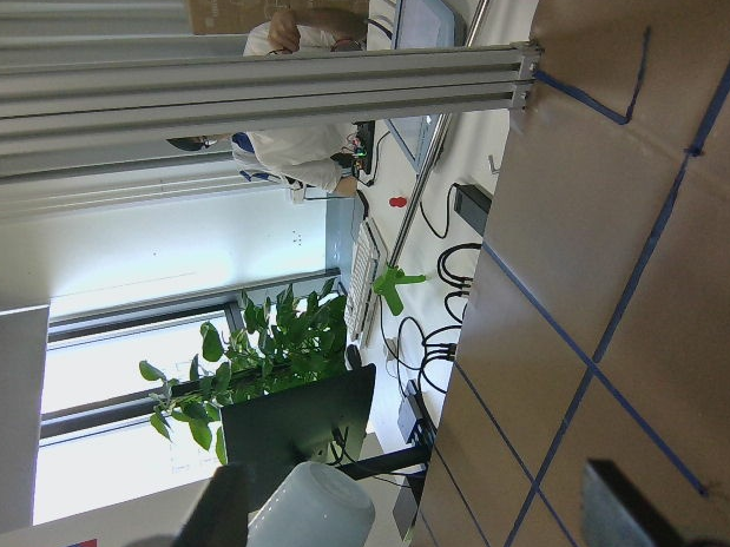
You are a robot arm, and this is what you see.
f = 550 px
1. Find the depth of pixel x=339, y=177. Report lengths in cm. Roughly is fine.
176 cm
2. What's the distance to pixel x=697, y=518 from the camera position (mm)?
495 mm
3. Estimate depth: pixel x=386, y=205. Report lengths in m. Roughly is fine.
1.27 m
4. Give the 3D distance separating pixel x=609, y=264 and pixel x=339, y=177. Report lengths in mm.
1290 mm
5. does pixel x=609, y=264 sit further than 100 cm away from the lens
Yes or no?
no
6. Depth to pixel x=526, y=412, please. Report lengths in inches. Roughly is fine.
29 in
